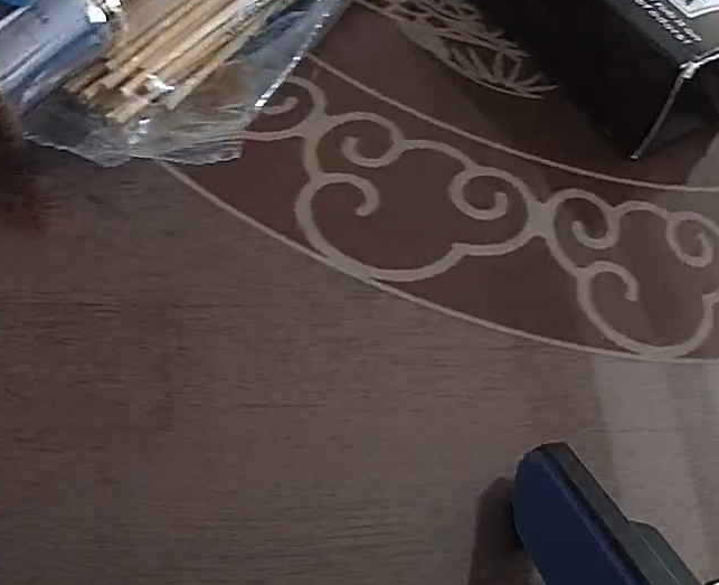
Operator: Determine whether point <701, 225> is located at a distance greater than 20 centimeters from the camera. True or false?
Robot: False
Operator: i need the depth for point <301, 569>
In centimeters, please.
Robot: 11.0 centimeters
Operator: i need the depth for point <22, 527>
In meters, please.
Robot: 0.104 meters
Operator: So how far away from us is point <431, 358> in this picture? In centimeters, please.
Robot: 13.5 centimeters
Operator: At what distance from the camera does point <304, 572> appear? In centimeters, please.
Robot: 11.0 centimeters
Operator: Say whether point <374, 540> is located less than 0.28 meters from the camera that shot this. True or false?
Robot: True
